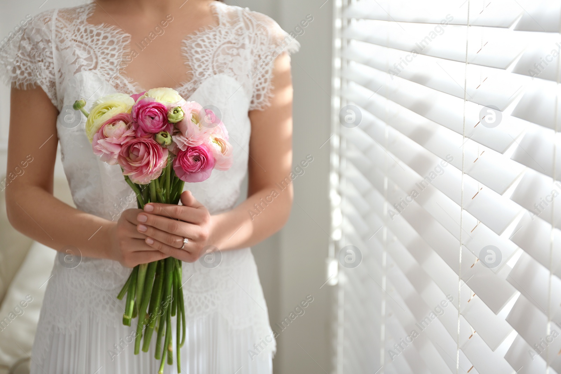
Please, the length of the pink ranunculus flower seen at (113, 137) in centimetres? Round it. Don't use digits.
six centimetres
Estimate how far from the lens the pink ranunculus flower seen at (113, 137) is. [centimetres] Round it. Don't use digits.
seventy-three centimetres
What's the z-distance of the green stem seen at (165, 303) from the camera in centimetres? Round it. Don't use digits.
eighty-six centimetres
